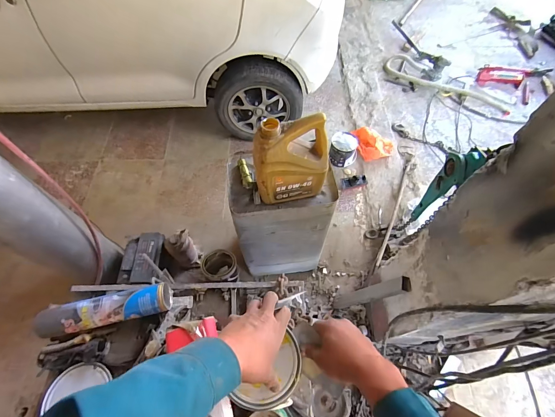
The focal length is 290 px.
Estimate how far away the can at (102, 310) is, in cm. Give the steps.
Endpoints: (33, 326), (172, 295)
Real span ≈ 32.3 cm
Apparent span = √((172 - 33)² + (326 - 295)²) = 142 px
Distance from the camera = focal length · real span / apparent span = 290 · 32.3 / 142 = 66.0 cm
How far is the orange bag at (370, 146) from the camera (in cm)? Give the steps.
Endpoints: (364, 126), (376, 160)
Real span ≈ 22.3 cm
Apparent span = √((376 - 364)² + (160 - 126)²) = 36 px
Distance from the camera = focal length · real span / apparent span = 290 · 22.3 / 36 = 179.6 cm
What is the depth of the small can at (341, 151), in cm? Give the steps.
Endpoints: (343, 131), (343, 167)
Real span ≈ 21.9 cm
Apparent span = 167 - 131 = 36 px
Distance from the camera = focal length · real span / apparent span = 290 · 21.9 / 36 = 176.4 cm
